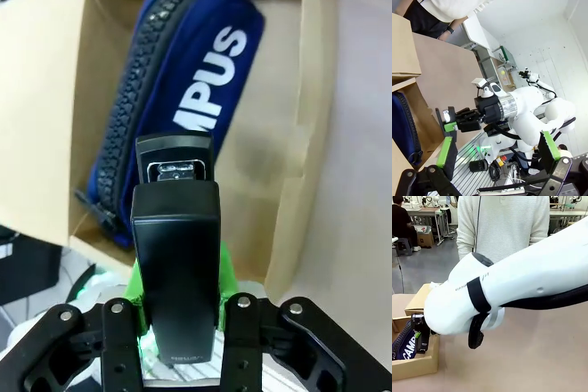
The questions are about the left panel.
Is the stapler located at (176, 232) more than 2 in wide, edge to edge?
no

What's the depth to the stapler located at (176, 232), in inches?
3.8

